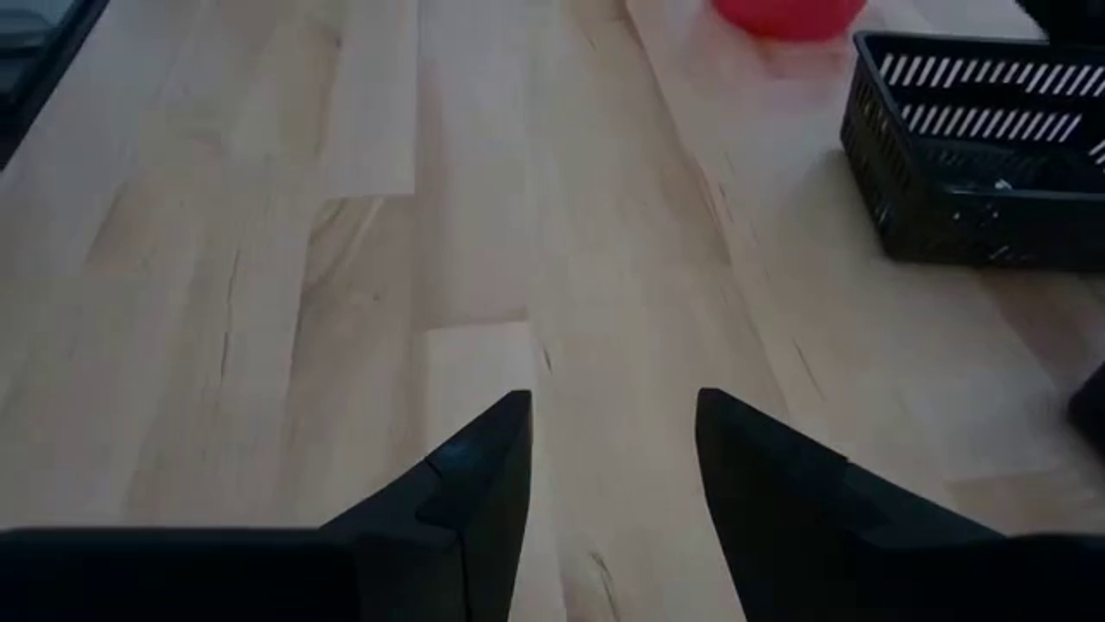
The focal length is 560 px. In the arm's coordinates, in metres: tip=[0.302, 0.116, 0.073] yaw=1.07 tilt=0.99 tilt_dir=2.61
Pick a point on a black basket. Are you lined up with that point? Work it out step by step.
Black basket: at (972, 132)
Going straight down, the gripper lands at: (581, 531)
Offset right in the image ≈ 0.214 m
Offset up in the image ≈ 0.204 m
Image right, in the arm's axes = (cos(yaw), sin(yaw)) = (cos(1.07), sin(1.07)) = (0.480, 0.877)
Image up, in the arm's axes = (-sin(yaw), cos(yaw)) = (-0.877, 0.480)
Move = offset right · image right + offset up · image up = 0.214 · (0.480, 0.877) + 0.204 · (-0.877, 0.480) = (-0.076, 0.286) m
New position = tip + move = (0.302, 0.116) + (-0.076, 0.286) = (0.226, 0.402) m
Length of the move = √((-0.076)² + 0.286²) = 0.296 m
Lined up (within 0.02 m)? 0.296 ≥ 0.02, so no
